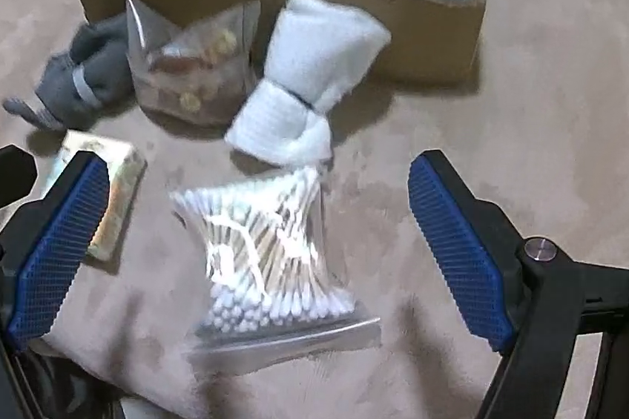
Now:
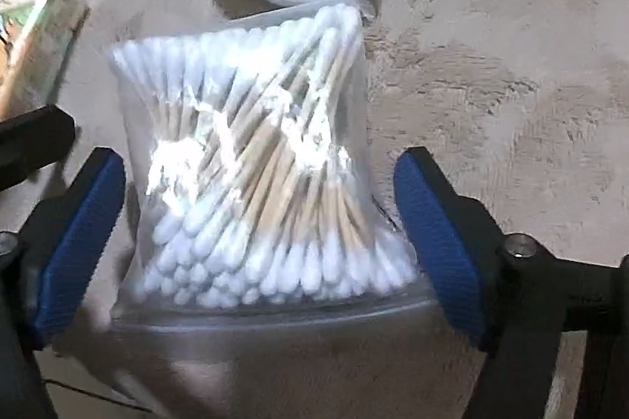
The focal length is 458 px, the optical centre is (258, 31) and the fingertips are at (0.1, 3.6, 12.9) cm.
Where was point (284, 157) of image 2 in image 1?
[279, 249]
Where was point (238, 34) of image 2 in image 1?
[250, 185]
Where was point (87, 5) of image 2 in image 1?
[146, 160]
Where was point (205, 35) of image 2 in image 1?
[231, 186]
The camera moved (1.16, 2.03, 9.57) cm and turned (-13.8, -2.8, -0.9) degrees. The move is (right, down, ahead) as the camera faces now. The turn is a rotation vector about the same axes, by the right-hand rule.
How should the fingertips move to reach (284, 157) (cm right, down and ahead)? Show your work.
Same point in image 1: (279, 249)
Lens distortion: too large to triangulate
Depth by eye ≈ 9.8 cm
Right of the camera = (x - centre x) × depth / focal length = (284 - 258) × 9.8 / 458 = 0.6 cm
Down from the camera = (y - centre y) × depth / focal length = (157 - 31) × 9.8 / 458 = 2.7 cm
Offset = (right, down, depth) - fingertips = (0.6, 2.7, 9.8) - (0.1, 3.6, 12.9) = (0.5, -0.9, -3.1) cm
Between the fingers? maybe
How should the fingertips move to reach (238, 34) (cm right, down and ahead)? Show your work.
Same point in image 1: (250, 185)
Lens distortion: too large to triangulate
Depth by eye ≈ 11.6 cm
Right of the camera = (x - centre x) × depth / focal length = (238 - 258) × 11.6 / 458 = -0.5 cm
Down from the camera = (y - centre y) × depth / focal length = (34 - 31) × 11.6 / 458 = 0.1 cm
Offset = (right, down, depth) - fingertips = (-0.5, 0.1, 11.6) - (0.1, 3.6, 12.9) = (-0.6, -3.5, -1.3) cm
Between the fingers? no
